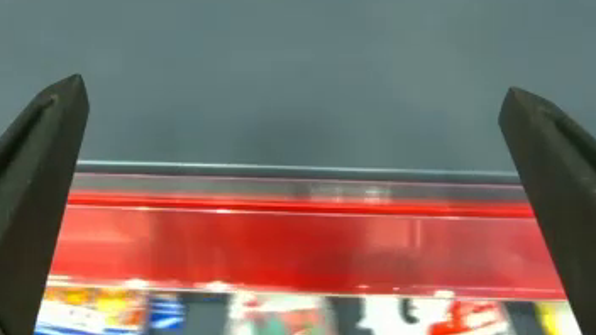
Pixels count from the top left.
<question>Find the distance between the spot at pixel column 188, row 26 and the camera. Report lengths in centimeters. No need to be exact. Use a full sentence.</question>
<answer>Along the camera's viewing axis, the spot at pixel column 188, row 26 is 20 cm out.</answer>
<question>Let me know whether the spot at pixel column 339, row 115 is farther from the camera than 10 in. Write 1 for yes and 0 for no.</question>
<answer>0</answer>
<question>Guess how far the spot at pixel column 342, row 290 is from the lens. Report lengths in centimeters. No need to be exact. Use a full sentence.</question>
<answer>The estimated depth of the spot at pixel column 342, row 290 from the camera is 19 cm.</answer>
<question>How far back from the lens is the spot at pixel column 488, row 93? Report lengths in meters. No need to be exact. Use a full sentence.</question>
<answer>The spot at pixel column 488, row 93 appears at a camera distance of 0.19 m.</answer>
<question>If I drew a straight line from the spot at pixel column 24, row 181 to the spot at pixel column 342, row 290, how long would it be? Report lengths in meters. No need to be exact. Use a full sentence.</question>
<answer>The segment joining the spot at pixel column 24, row 181 and the spot at pixel column 342, row 290 has a length of 0.12 m.</answer>
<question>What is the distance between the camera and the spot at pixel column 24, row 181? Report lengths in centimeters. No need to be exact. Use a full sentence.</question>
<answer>The depth of the spot at pixel column 24, row 181 is 9 cm.</answer>
